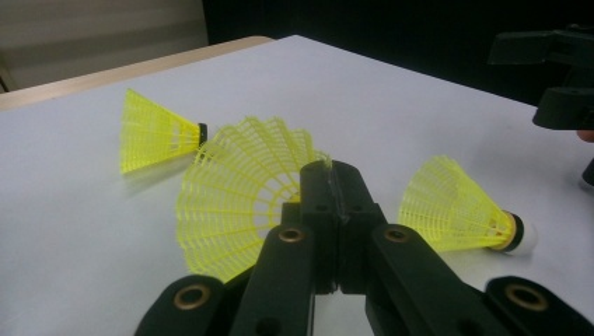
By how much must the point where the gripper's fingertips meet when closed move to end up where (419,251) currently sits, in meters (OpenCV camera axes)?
(0.016, 0.010, -0.050)

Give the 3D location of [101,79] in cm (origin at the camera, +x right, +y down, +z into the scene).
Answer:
(-27.4, -12.5, 42.3)

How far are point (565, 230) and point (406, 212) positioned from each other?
12.3cm

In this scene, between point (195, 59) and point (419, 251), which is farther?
point (195, 59)

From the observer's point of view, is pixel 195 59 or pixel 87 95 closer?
pixel 87 95

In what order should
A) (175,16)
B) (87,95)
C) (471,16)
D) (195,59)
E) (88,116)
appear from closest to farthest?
1. (88,116)
2. (87,95)
3. (195,59)
4. (471,16)
5. (175,16)

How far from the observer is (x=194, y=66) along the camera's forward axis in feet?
1.38

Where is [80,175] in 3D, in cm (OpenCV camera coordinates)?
(-17.1, 0.6, 23.8)

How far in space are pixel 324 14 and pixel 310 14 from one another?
5.2cm

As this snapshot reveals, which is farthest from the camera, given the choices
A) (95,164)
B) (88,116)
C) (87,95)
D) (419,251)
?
(87,95)

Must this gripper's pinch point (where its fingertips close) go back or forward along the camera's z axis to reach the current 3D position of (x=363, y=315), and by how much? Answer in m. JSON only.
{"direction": "forward", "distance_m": 0.051}

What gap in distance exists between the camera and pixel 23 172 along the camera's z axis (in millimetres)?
235

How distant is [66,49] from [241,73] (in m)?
1.20

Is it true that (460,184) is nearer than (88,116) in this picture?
Yes

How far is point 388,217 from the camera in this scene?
0.732 ft

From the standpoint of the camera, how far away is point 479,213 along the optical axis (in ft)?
0.61

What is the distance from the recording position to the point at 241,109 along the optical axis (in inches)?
13.18

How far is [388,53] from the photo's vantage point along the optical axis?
750 mm

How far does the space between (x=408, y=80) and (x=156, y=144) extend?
35.0 cm

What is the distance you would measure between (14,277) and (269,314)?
0.20 meters

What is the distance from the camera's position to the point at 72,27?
46.52 inches

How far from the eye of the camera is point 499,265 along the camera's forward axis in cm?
19.7

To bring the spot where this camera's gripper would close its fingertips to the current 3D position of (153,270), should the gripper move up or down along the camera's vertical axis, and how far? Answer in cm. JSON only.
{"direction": "down", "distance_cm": 5.3}

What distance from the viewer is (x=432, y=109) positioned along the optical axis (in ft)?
1.20

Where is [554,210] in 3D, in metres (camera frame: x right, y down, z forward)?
(0.205, 0.034, 0.240)

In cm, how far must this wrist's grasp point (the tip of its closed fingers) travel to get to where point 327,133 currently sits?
20.1

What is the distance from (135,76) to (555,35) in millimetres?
479
